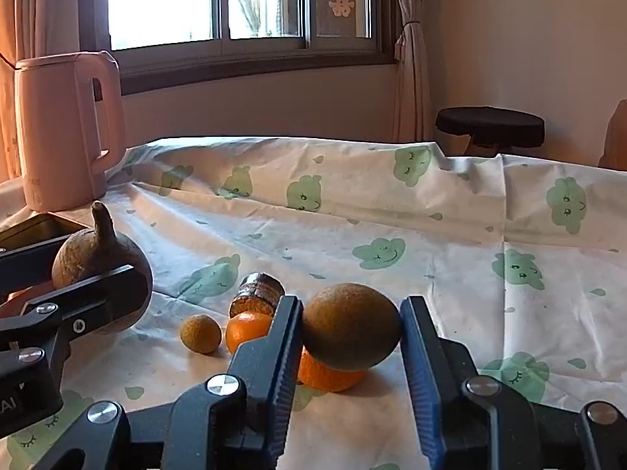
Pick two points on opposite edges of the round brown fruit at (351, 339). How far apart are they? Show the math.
Physical span ≈ 2.5 cm
Opposite edges: (351, 283), (351, 371)
Span in pixels = 371 - 283 = 88 px
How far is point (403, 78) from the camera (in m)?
2.347
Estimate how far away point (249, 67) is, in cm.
156.3
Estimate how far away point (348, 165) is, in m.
0.463
